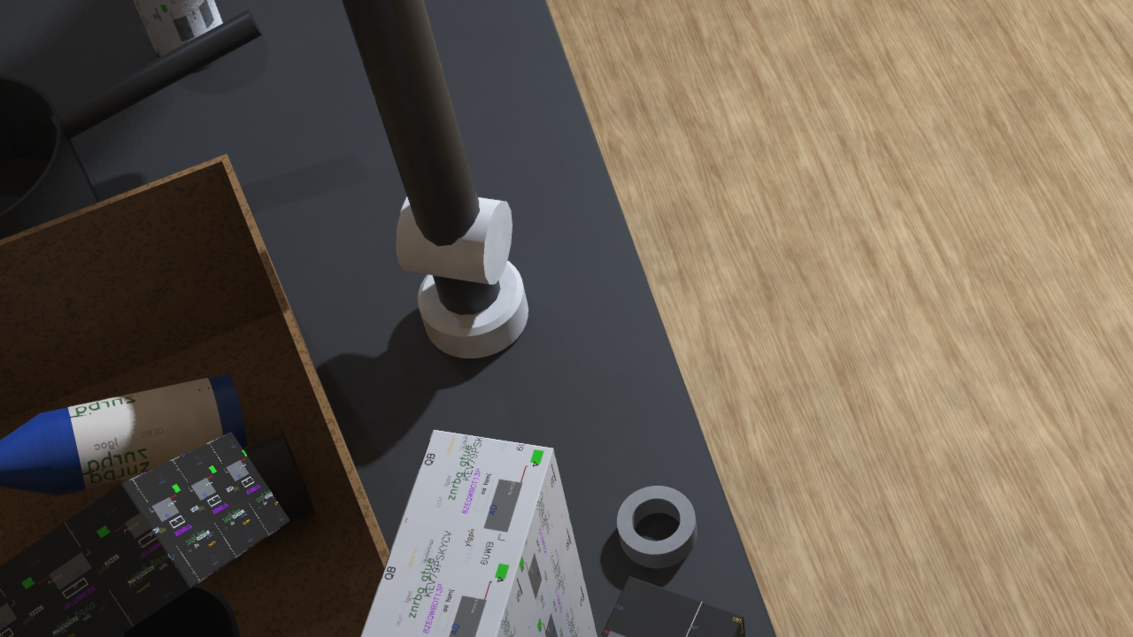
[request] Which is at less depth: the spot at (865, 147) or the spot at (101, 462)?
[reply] the spot at (101, 462)
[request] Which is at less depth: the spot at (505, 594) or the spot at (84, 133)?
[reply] the spot at (505, 594)
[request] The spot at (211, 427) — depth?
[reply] approximately 1127 millimeters
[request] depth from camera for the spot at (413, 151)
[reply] approximately 1059 millimeters
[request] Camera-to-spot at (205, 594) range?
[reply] approximately 1031 millimeters
